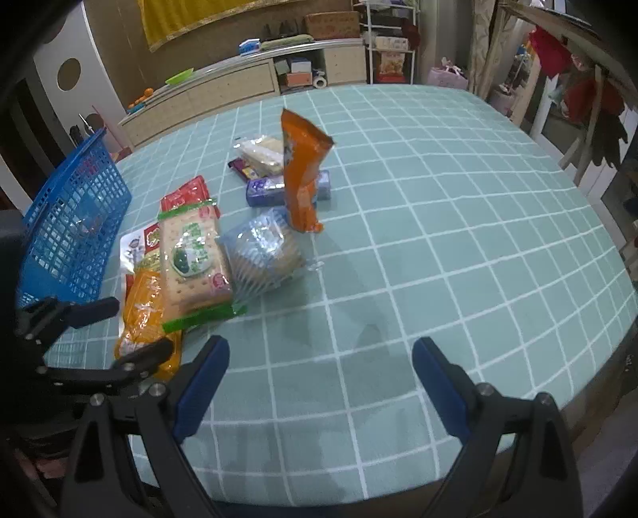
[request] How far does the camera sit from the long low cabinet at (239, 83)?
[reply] Maybe 41.4 inches.
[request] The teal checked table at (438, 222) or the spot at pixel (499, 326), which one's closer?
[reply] The spot at pixel (499, 326), by the look of it.
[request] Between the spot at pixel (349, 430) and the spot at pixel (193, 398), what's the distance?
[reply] About 3.9 inches.
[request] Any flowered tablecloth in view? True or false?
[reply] False
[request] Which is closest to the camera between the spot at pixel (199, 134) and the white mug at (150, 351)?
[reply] No white mug in view, so I can't say.
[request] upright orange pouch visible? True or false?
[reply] True
